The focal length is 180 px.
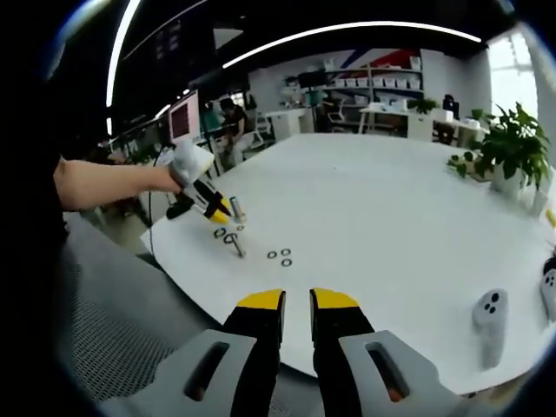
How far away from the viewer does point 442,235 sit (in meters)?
0.291

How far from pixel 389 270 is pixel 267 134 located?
3976 millimetres

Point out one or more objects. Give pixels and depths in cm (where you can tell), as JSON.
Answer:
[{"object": "stud", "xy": [236, 247], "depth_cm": 36.4}, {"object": "white controller", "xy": [489, 320]}]

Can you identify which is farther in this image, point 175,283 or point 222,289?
point 175,283

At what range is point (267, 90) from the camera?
5227 mm

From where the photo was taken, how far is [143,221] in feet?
7.205

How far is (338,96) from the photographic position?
452.2cm

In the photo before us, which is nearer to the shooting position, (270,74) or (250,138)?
(250,138)

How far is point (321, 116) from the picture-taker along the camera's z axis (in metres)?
3.898

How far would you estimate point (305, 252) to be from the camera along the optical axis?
34.2 cm

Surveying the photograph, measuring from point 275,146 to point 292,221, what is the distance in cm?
76.2

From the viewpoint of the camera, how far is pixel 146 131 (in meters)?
3.714

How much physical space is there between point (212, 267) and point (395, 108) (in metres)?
3.385

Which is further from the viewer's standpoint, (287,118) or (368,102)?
(368,102)

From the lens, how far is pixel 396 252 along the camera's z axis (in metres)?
0.295

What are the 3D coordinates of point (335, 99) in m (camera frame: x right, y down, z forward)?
(1.223, -2.979, 4.326)

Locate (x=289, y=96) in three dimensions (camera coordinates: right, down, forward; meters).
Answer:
(-0.049, -3.149, 4.545)

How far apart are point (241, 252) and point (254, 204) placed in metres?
0.195
